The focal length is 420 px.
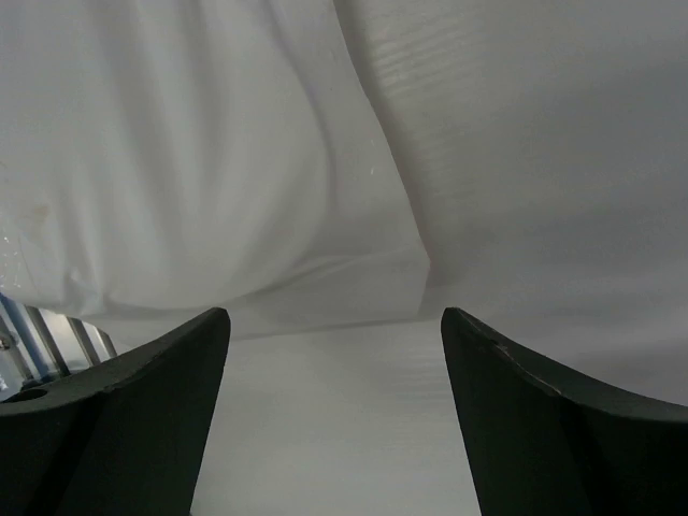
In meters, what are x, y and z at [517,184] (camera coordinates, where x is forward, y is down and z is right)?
(0.157, -0.029, 0.065)

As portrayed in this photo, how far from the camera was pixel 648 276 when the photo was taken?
0.509 ft

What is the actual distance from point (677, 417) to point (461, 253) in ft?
0.378

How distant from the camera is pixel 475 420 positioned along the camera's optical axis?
11.5 centimetres

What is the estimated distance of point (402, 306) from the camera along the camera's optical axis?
0.188m

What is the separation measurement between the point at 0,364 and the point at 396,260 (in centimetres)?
28.0

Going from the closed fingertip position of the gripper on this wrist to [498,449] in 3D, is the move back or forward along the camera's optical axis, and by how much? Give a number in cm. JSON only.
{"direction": "back", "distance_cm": 5.1}

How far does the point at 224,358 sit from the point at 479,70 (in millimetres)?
135

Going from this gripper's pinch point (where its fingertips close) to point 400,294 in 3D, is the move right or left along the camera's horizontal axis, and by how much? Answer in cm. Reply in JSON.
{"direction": "right", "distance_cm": 2.9}

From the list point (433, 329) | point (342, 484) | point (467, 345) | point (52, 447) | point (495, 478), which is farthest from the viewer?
point (342, 484)

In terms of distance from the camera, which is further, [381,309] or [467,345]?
[381,309]

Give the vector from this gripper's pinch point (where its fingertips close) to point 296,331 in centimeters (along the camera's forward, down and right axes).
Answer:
(6.1, 1.5, -2.0)

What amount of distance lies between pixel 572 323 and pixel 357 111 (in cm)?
12.1

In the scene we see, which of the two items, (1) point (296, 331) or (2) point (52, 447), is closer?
(2) point (52, 447)

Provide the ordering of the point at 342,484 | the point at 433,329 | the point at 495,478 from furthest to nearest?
the point at 342,484, the point at 433,329, the point at 495,478

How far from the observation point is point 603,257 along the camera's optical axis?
0.516 ft

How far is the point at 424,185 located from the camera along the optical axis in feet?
0.549

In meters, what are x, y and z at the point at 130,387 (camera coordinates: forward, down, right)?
(0.082, 0.025, -0.042)

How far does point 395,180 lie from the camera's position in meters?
0.170

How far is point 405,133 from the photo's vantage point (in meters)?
0.163

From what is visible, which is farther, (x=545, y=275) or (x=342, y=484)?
(x=342, y=484)

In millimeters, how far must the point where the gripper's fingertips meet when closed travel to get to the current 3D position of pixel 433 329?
59

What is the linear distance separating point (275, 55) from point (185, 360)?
116 mm

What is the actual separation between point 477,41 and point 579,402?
0.124 meters

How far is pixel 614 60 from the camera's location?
0.446 ft

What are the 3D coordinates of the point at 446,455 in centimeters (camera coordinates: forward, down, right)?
(20.9, 9.7, 5.1)

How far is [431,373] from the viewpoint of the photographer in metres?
0.196
